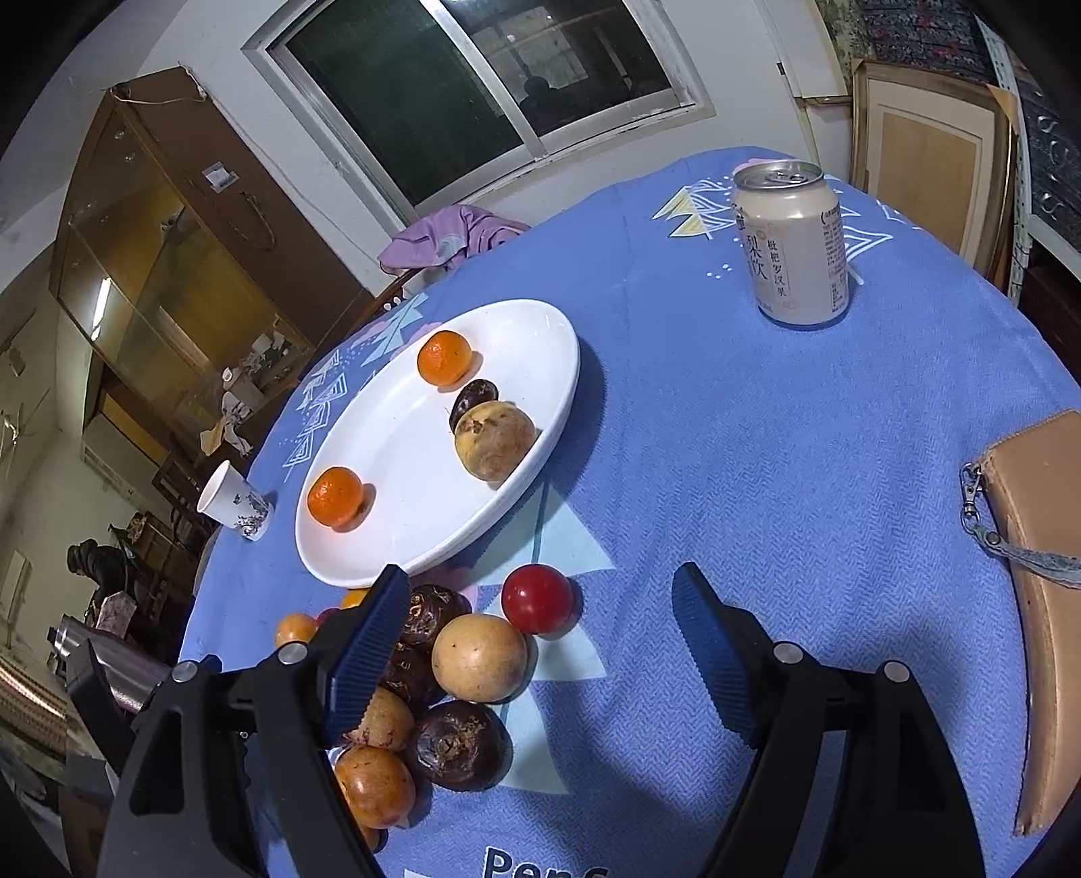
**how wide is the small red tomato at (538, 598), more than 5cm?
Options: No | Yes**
No

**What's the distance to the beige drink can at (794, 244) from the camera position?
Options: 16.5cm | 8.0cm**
16.5cm

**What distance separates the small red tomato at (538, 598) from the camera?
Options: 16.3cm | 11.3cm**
16.3cm

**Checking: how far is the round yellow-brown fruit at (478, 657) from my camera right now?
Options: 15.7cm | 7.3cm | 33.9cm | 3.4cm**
15.7cm

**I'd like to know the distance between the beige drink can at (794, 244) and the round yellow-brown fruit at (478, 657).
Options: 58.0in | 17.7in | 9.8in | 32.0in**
9.8in

